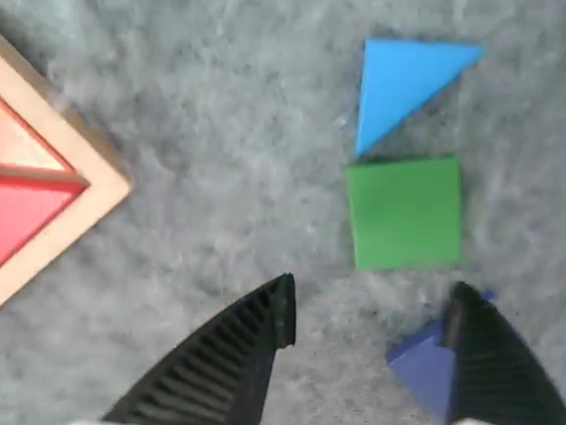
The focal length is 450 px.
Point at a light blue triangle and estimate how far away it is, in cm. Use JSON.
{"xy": [401, 78], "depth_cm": 13.5}
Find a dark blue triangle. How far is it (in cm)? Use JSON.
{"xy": [426, 368], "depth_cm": 17.9}
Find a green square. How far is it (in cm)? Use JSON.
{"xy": [405, 213], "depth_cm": 15.1}
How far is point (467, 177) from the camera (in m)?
0.155
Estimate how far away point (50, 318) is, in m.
0.176
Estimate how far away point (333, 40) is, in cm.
13.8
